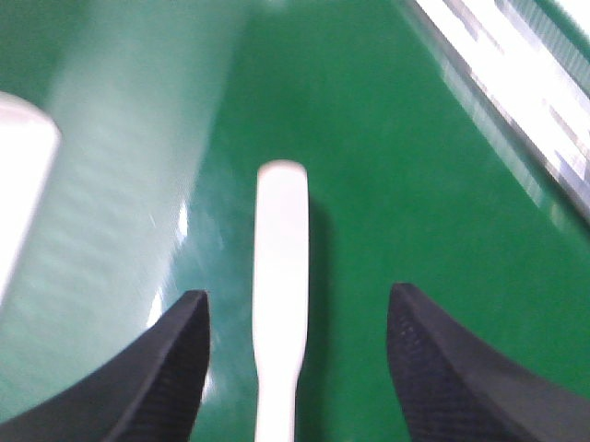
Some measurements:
* **nearer to lens (the spot at [208, 25] / the spot at [126, 396]):** spot at [126, 396]
* **d(the spot at [216, 104], the spot at [393, 224]) (cm):** 19.7
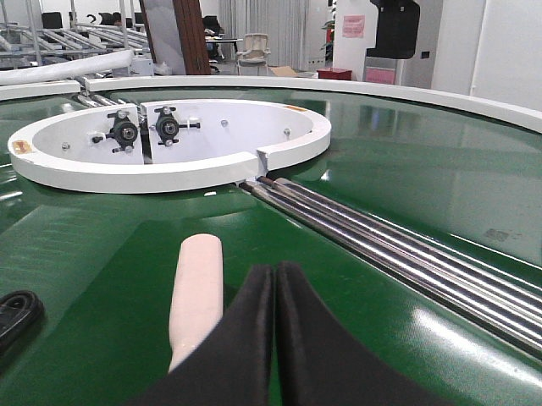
* **nearer to lens (the spot at [290, 88] / the spot at [218, 211]):** spot at [218, 211]
* **d(the spot at [290, 88], the spot at [310, 364]) (cm):** 165.0
